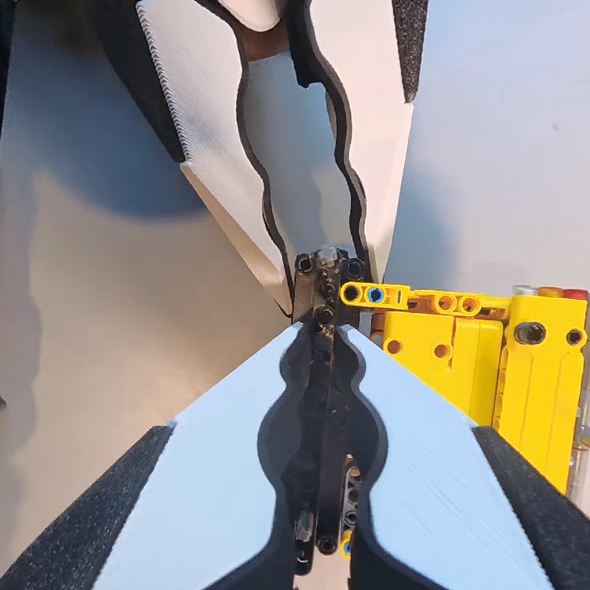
- From where this photo was taken, how far away is the spot at pixel (76, 435)? Round it. Write numbers in words.
- Ten inches
- how much behind the spot at pixel (527, 350) is the spot at pixel (480, 29)
Round it. Write numbers in words.
- Five inches
- How far away does the spot at pixel (105, 179) sit from the point where this was shot? Round it. Write numbers in words.
- Eleven inches
- I'm wondering how far the spot at pixel (480, 29) is from the spot at pixel (527, 350). Round it. Write numbers in words.
- Eight inches
- What's the depth to the spot at pixel (546, 401)? Round it. Write numbers in words.
- Six inches
- Distance, the spot at pixel (269, 261) to the spot at pixel (105, 179)? Round it. Write numbers in words.
- Five inches
- Which is nearer to the camera, would you say: the spot at pixel (207, 358) or the spot at pixel (269, 261)?
- The spot at pixel (269, 261)
